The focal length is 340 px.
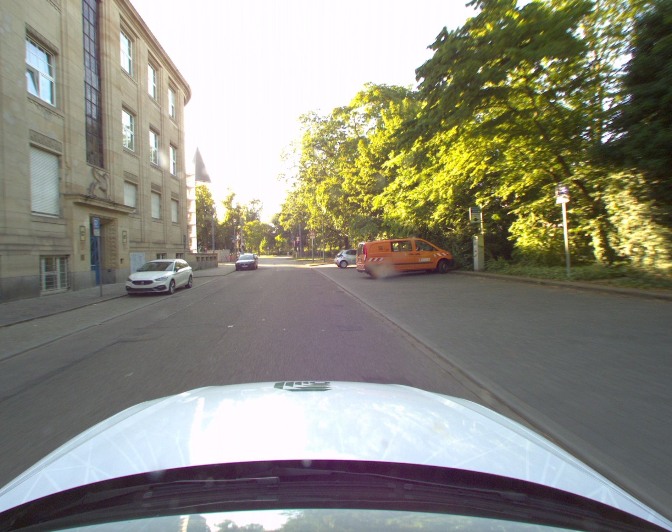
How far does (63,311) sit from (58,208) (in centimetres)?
627

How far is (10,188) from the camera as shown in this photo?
10.5m

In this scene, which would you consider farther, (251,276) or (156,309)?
(251,276)

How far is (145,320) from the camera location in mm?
8214

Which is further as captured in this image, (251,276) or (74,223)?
(251,276)

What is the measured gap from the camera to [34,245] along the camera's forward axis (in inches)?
449

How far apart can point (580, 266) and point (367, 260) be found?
832cm

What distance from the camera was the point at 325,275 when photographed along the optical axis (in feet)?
72.6

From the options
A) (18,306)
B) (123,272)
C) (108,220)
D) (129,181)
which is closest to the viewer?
(18,306)

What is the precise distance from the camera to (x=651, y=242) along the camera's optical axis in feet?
32.0

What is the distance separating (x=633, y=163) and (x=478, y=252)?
26.4 ft

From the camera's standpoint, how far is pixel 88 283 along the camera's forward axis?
14.4 metres

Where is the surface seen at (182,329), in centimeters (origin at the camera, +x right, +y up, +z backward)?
(-327, -132, -699)

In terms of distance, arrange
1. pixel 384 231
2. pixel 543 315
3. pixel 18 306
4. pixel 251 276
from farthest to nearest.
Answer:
pixel 384 231
pixel 251 276
pixel 18 306
pixel 543 315

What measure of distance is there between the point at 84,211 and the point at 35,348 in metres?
10.8

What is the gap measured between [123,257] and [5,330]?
11.0 metres

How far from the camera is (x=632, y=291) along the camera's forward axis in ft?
30.1

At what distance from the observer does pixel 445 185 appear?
16.5m

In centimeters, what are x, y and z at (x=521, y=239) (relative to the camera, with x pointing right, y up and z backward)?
(762, 112, -1534)

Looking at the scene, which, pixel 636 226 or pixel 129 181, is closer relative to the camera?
pixel 636 226

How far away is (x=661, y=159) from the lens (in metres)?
8.58

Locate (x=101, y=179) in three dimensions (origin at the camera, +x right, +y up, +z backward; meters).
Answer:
(-11.61, 4.20, -15.57)

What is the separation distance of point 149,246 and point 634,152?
22.2 meters
